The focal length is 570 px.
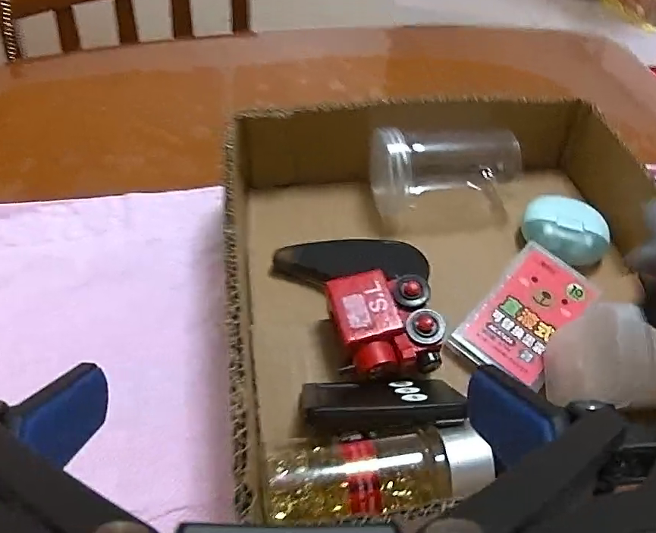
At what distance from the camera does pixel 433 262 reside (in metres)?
0.335

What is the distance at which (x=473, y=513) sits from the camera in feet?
0.220

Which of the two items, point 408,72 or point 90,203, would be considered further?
point 408,72

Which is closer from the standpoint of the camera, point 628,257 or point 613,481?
point 613,481

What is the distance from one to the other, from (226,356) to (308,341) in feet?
0.151

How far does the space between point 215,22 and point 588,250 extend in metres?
1.999

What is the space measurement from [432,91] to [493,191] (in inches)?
6.09

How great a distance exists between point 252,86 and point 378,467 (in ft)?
1.232

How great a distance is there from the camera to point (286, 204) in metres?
0.365

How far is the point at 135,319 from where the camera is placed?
312 mm

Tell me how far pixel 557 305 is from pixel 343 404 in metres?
0.136

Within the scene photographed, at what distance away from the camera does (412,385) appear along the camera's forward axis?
10.21 inches

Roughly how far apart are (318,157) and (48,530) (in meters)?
0.321

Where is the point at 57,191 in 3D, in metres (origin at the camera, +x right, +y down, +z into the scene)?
(-0.199, -0.054, 0.381)

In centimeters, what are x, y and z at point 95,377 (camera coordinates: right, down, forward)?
(-5.6, 2.8, 12.7)

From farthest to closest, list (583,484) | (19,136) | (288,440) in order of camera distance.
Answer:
(19,136), (288,440), (583,484)

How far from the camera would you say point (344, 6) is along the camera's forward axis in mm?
2044

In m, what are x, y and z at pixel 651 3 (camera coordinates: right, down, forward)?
(1.801, -1.396, 2.481)

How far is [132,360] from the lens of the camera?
0.965 ft

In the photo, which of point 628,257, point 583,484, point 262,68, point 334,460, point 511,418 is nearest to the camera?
point 583,484

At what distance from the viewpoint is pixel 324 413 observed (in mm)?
238

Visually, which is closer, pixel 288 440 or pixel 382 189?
pixel 288 440

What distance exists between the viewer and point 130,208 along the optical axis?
14.63 inches
